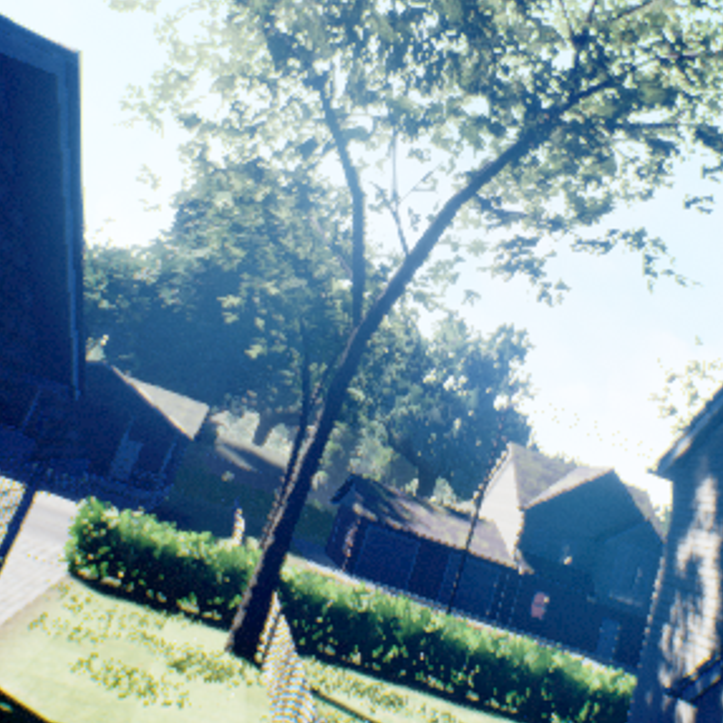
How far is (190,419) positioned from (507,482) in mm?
22378

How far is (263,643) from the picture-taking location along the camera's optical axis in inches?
872

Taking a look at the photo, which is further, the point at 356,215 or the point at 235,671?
the point at 356,215

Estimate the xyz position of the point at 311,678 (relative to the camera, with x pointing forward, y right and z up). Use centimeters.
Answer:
(2129, -111, -753)

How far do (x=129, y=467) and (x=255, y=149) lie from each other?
27456mm

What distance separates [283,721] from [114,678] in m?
3.26

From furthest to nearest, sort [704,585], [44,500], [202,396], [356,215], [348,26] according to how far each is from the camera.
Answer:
[202,396], [44,500], [356,215], [348,26], [704,585]

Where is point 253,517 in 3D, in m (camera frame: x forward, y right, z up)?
(71.74, -8.78, -12.52)

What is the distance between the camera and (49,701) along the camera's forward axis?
14.0 m

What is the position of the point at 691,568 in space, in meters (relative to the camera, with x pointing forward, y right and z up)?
(15.88, 6.42, -3.87)

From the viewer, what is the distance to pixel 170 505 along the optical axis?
56552 mm

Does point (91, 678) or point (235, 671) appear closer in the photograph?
point (91, 678)

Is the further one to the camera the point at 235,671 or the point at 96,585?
the point at 96,585

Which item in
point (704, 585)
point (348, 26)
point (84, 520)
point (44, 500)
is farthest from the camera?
point (44, 500)

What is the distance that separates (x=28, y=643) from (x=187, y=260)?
165 ft

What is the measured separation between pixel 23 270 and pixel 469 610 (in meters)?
47.5

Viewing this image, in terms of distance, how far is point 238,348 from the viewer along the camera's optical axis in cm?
7462

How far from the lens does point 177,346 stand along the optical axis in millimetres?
67361

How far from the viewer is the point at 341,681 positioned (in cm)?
2193

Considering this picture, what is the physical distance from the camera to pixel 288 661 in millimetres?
17193

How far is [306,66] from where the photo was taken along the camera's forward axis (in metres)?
22.4

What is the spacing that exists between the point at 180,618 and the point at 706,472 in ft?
46.1

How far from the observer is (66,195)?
7512 millimetres
